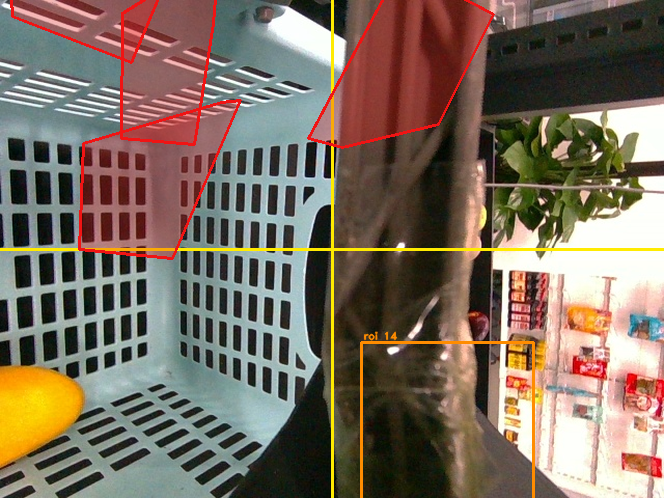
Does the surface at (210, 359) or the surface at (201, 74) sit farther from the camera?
The surface at (210, 359)

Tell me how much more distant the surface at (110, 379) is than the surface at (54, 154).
5.4 cm

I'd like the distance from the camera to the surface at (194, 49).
17.8 cm

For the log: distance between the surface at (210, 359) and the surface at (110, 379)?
7.9 cm

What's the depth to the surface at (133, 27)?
18.4 cm

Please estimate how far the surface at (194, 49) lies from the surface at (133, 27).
3.3 cm

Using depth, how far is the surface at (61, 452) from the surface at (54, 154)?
19.8 cm

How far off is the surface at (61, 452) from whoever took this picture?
26.5 cm

